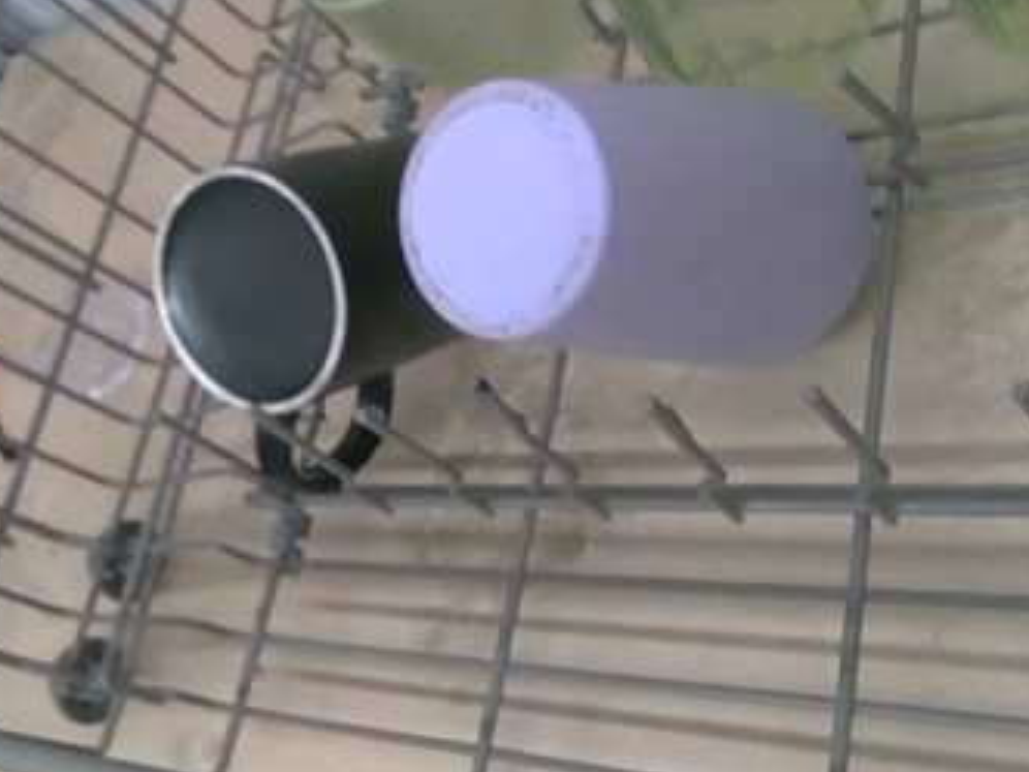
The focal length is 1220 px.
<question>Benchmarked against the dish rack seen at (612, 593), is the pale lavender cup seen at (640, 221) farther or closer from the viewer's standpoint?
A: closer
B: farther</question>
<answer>A</answer>
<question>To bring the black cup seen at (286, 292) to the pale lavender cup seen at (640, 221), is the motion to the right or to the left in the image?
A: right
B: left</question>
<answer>A</answer>
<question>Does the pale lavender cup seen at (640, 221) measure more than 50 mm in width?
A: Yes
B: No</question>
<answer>A</answer>
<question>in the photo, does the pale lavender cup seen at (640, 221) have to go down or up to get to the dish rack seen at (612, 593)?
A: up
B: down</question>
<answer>B</answer>
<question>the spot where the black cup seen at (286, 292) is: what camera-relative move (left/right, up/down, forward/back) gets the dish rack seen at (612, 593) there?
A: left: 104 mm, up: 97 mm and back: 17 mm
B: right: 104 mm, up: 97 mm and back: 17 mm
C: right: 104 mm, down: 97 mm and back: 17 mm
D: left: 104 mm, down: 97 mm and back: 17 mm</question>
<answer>A</answer>
